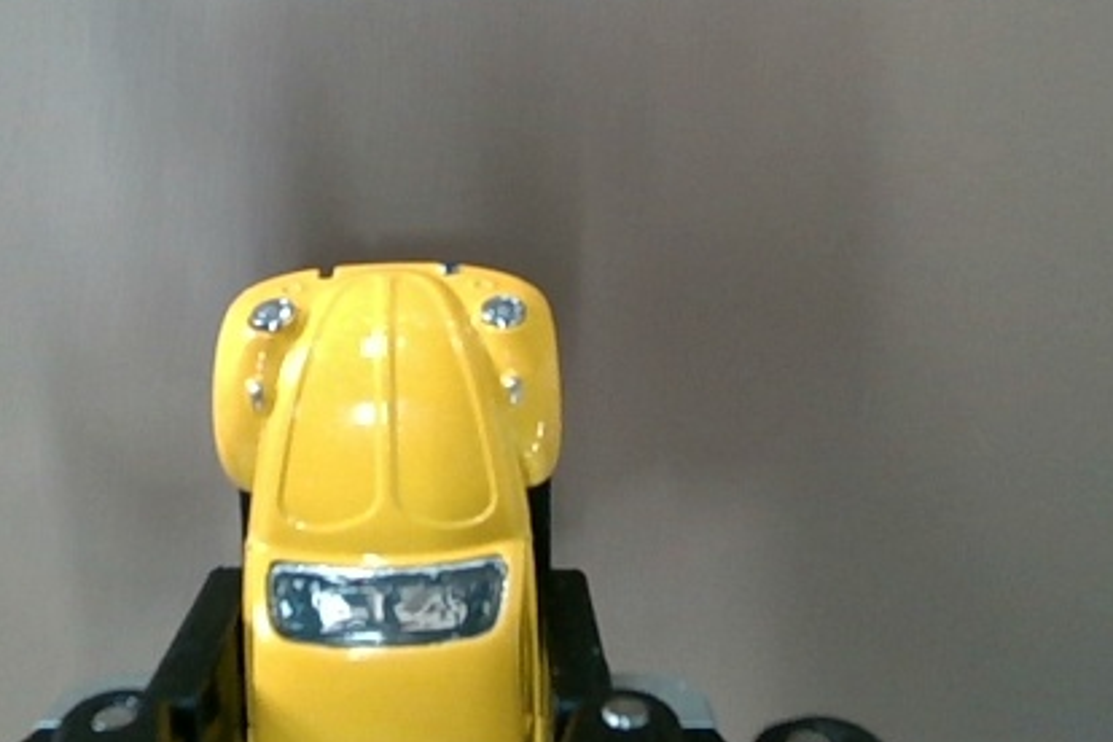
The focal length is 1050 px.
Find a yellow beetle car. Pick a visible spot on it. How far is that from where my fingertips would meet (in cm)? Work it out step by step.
Where the fingertips would meet: pixel (394, 623), depth ≈ 16.4 cm
Yellow beetle car: pixel (383, 391), depth ≈ 12.9 cm
Ahead = object depth − fingertip depth = 12.9 − 16.4 = -3.5 cm
Right of the fingertips ≈ 0.1 cm
Down from the fingertips ≈ -4.2 cm
Total distance = √(ahead² + right² + down²) = √((-3.5)² + 0.1² + (-4.2)²) = 5.5 cm
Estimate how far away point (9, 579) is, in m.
0.184
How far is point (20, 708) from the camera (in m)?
0.188
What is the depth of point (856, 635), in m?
0.199
